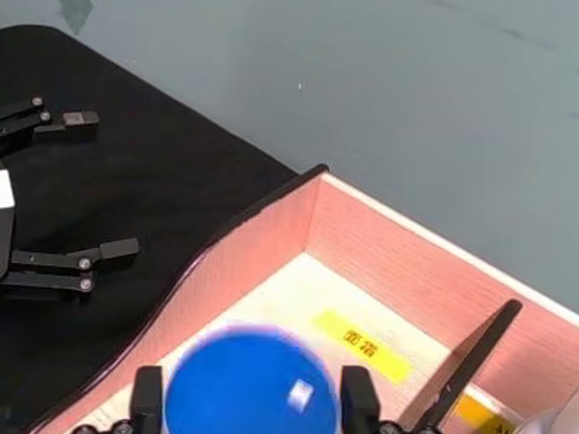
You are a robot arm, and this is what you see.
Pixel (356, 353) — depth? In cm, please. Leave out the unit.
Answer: 27.7
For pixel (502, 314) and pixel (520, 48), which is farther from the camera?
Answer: pixel (520, 48)
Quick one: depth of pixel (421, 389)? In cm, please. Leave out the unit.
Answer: 26.8
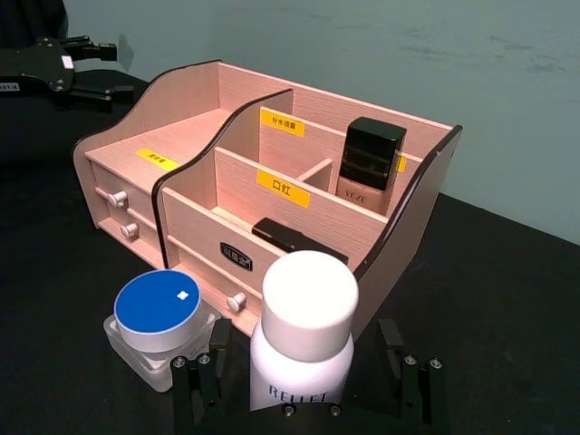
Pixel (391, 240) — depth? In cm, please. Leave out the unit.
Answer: 23.0
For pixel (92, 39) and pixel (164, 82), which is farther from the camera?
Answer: pixel (92, 39)
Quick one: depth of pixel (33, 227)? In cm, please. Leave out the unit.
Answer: 36.0
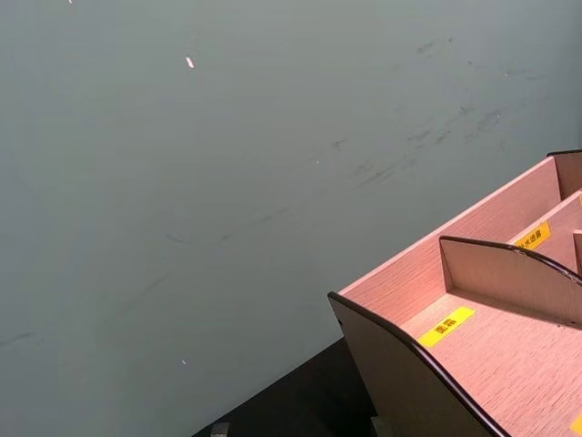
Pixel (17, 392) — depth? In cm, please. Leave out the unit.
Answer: 34.7
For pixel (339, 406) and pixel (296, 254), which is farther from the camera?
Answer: pixel (296, 254)
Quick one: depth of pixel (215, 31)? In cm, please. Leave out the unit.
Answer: 34.4
